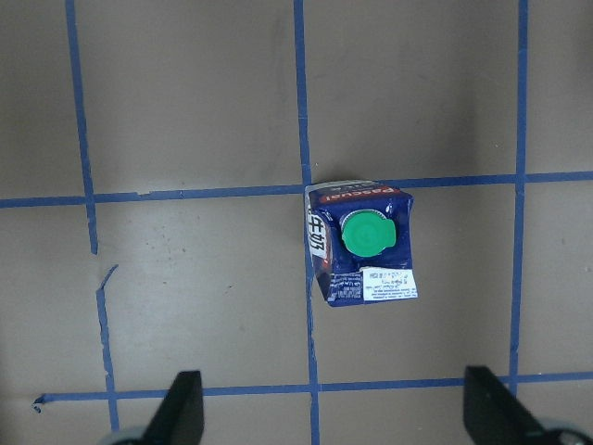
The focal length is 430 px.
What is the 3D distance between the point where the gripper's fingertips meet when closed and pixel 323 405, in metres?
0.40

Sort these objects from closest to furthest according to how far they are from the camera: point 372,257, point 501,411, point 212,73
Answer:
1. point 501,411
2. point 372,257
3. point 212,73

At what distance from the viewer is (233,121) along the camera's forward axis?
0.47m

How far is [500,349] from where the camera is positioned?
0.51m

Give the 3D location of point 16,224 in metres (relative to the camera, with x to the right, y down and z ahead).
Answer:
(-0.324, 0.003, 0.493)

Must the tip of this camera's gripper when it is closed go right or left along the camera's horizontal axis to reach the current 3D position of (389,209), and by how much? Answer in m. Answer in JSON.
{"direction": "right", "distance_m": 0.051}

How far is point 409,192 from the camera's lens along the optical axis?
0.48 m

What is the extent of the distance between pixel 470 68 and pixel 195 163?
0.32 metres

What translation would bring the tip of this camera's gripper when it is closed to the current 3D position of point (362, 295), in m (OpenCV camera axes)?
(0.033, -0.007, 0.140)

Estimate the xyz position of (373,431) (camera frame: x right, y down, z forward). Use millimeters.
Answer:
(92, 256, 528)

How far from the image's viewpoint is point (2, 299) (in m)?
0.51

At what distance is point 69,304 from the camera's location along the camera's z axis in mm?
506

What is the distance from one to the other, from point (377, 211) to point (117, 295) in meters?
0.35

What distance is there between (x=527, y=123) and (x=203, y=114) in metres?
0.36

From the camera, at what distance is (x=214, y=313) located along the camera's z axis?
19.94 inches

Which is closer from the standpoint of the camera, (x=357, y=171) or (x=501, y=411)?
(x=501, y=411)

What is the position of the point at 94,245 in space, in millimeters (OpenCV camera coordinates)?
(-234, 26, 495)

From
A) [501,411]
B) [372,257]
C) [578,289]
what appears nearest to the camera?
[501,411]

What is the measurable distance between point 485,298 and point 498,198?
0.12 metres

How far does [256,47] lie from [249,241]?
0.694 ft

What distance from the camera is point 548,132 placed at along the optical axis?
1.552 ft

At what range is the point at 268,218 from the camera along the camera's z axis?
489mm

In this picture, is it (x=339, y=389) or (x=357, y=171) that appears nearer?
(x=357, y=171)

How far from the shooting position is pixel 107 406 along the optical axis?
1.722 feet

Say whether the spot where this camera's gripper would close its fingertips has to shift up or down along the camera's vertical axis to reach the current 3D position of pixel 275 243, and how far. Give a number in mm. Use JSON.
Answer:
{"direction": "up", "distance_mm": 34}

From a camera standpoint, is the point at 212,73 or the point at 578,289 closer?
the point at 212,73

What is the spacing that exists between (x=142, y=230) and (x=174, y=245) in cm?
4.0
